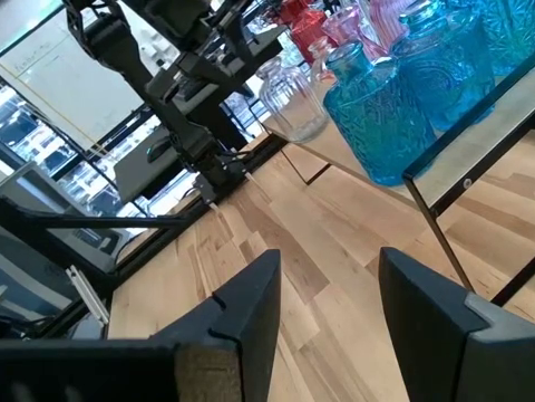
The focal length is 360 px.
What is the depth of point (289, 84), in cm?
41.9
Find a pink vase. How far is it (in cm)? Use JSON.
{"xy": [340, 26], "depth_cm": 31.8}
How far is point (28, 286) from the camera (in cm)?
163.5
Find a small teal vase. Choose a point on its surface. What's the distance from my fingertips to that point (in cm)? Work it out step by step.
Where the fingertips would meet: pixel (332, 263), depth ≈ 10.9 cm
Small teal vase: pixel (441, 56), depth ≈ 24.7 cm
Ahead = object depth - fingertip depth = 24.7 - 10.9 = 13.8 cm
Right of the fingertips ≈ 8.8 cm
Down from the fingertips ≈ -11.8 cm
Distance = sqrt(ahead^2 + right^2 + down^2) = sqrt(13.8^2 + 8.8^2 + (-11.8)^2) = 20.2 cm
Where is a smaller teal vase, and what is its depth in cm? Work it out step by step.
Pixel: (380, 118)
Edges: (341, 132), (411, 89)
Size in the image = sqrt((411 - 341)^2 + (132 - 89)^2) = 82 px
Real size ≈ 5.8 cm
Distance from the camera = focal length * real size / size in the image = 360 * 5.8 / 82 = 25.5 cm
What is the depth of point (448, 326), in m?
0.07
